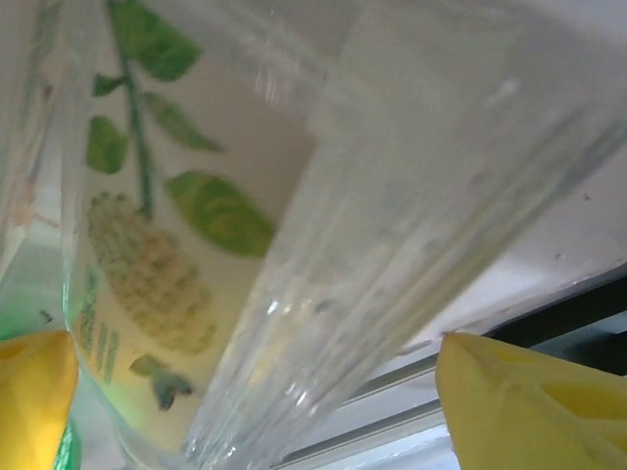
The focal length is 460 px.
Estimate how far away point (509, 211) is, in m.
0.132
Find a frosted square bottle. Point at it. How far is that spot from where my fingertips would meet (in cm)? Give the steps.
Where the fingertips would meet: pixel (259, 354), depth: about 9.4 cm
Frosted square bottle: pixel (337, 105), depth: about 11.1 cm
Ahead = object depth - fingertip depth = 11.1 - 9.4 = 1.7 cm
Right of the fingertips: about 1.9 cm
Down from the fingertips: about -5.5 cm
Total distance = sqrt(ahead^2 + right^2 + down^2) = sqrt(1.7^2 + 1.9^2 + (-5.5)^2) = 6.1 cm
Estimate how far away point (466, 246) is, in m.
0.139
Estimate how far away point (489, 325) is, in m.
0.164
